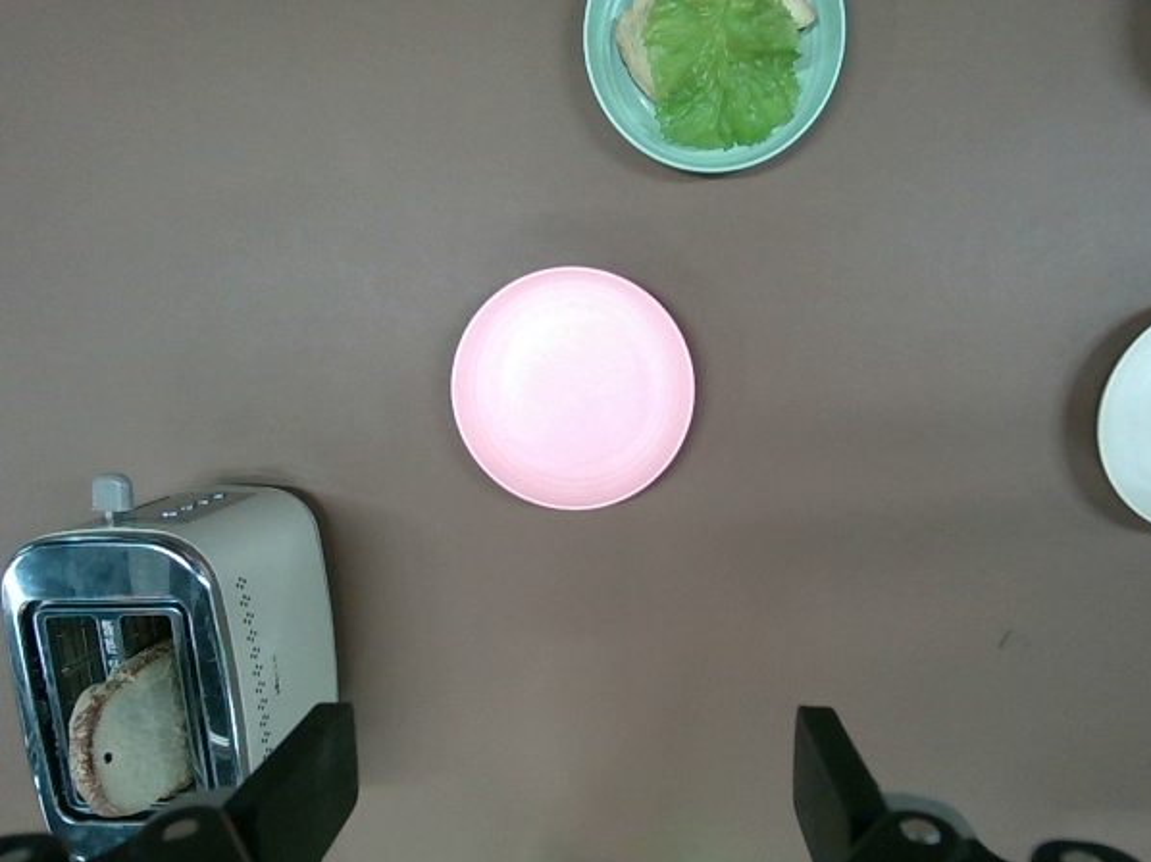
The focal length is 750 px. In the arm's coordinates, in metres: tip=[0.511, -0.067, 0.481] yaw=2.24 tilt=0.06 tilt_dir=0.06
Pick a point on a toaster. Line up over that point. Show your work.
Toaster: at (212, 572)
Where the gripper would land: (628, 468)
Error right in the picture: about -0.271 m
Error up in the picture: about -0.042 m
Picture right, in the arm's axes = (cos(yaw), sin(yaw)) = (cos(2.24), sin(2.24)) = (-0.620, 0.784)
Picture up, in the arm's axes = (-sin(yaw), cos(yaw)) = (-0.784, -0.620)
Move = error right * picture right + error up * picture up = -0.271 * (-0.620, 0.784) + (-0.042) * (-0.784, -0.620) = (0.201, -0.186) m
Goal = tip + move = (0.511, -0.067) + (0.201, -0.186) = (0.712, -0.253) m
Length of the move = sqrt(0.201^2 + (-0.186)^2) = 0.274 m
Lined up before the move (within 0.02 m)? 0.274 >= 0.02, so no
